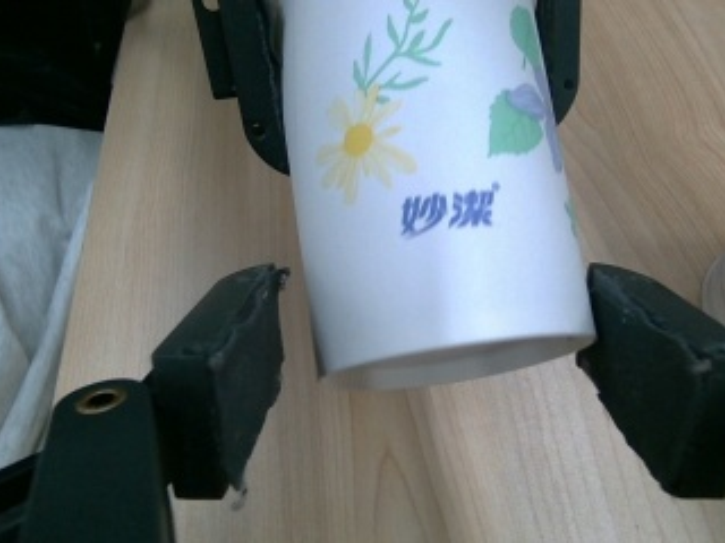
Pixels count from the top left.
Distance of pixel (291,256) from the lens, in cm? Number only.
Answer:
22.5
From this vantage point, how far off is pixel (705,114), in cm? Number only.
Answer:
24.1
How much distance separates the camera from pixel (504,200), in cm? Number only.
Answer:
7.2
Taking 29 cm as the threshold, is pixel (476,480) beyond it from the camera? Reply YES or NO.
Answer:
NO
